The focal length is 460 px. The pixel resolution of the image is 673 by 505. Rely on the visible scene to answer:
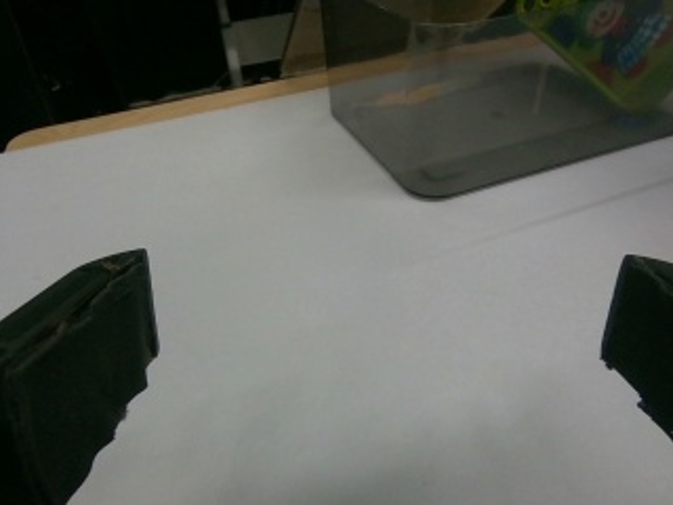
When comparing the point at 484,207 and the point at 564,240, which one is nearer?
the point at 564,240

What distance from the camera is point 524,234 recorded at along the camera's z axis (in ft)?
0.805

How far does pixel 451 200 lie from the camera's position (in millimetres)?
273

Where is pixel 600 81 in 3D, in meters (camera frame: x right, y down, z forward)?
(0.152, -0.099, 0.262)

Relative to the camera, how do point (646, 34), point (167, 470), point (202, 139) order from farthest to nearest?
point (202, 139)
point (646, 34)
point (167, 470)

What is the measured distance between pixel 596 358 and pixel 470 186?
126mm

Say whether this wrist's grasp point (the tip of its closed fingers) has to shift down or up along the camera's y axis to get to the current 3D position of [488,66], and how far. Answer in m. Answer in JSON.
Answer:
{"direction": "up", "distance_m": 0.102}

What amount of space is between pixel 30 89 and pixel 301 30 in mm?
1027

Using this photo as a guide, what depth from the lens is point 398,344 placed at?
19.6 cm

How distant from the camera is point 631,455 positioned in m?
0.153

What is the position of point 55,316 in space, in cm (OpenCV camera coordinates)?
(-4.0, 0.9, 6.4)

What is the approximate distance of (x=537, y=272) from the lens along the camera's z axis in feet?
0.730

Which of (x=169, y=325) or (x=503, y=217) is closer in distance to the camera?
(x=169, y=325)

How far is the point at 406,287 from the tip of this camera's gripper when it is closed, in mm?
111

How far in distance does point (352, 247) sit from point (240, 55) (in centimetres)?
158.6

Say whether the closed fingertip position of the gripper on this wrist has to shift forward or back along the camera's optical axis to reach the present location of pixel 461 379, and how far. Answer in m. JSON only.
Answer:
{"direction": "forward", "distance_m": 0.067}

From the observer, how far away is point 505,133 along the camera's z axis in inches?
10.23

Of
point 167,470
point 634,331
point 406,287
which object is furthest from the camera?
point 406,287

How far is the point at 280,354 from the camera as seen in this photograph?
0.641 feet

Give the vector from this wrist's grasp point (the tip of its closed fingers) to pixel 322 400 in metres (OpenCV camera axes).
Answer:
(-0.015, 0.050, 0.064)

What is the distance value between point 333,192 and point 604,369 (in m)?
0.175

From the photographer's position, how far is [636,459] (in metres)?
0.152

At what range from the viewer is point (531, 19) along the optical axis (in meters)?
0.222

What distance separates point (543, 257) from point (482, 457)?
0.115 meters

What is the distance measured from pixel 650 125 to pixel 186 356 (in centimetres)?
32.0

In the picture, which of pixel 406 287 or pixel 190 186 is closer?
pixel 406 287

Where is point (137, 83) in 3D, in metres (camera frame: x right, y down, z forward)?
(-0.739, -0.630, 1.690)
